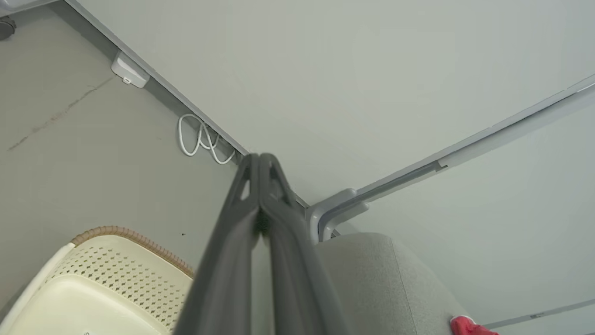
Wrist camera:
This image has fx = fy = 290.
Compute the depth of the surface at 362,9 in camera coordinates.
58.6 cm.

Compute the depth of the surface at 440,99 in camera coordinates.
72.5 cm.

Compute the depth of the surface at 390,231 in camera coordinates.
107.7 cm.

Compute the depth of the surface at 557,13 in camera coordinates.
58.8 cm.

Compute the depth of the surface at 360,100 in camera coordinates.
73.2 cm.

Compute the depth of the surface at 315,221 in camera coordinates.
98.6 cm.

